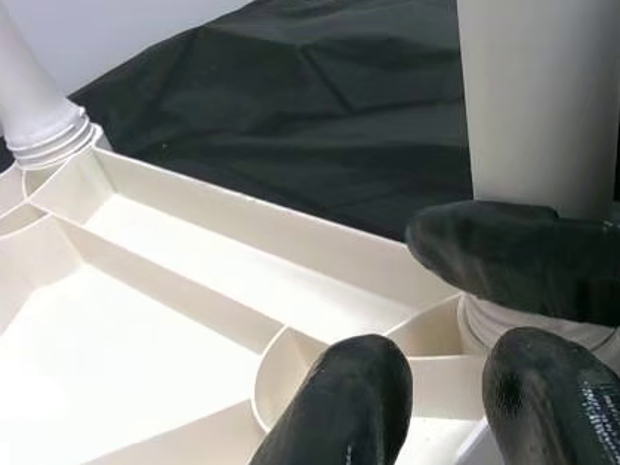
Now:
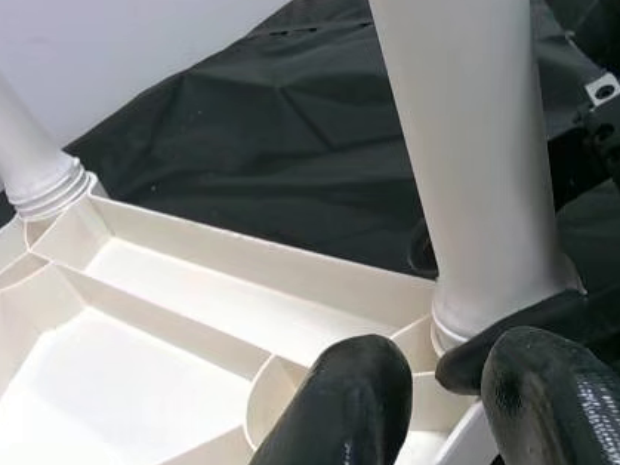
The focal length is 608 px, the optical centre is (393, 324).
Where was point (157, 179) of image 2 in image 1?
[166, 135]
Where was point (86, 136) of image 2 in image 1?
[92, 86]
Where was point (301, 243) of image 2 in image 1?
[316, 211]
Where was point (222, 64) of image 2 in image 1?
[239, 21]
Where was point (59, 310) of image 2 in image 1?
[56, 265]
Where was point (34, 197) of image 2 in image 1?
[35, 145]
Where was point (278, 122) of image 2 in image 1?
[297, 83]
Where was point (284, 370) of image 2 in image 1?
[296, 344]
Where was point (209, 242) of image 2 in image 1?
[219, 202]
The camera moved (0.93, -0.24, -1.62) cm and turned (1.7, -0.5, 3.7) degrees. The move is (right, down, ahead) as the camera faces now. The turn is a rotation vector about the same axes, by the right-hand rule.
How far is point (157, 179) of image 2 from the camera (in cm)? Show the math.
In image 1: (166, 135)
Lens distortion: small
Without the rotation = (166, 135) rotated by (-1.7, 0.5, -3.7) degrees = (163, 170)
Disparity in y = 170 − 179 = -9 px, too small to triangulate
Depth ≈ 40.4 cm
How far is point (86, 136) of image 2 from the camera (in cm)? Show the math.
In image 1: (92, 86)
Lens distortion: small
Without the rotation = (92, 86) rotated by (-1.7, 0.5, -3.7) degrees = (88, 127)
Disparity in y = 127 − 136 = -9 px, too small to triangulate
Depth ≈ 47.7 cm
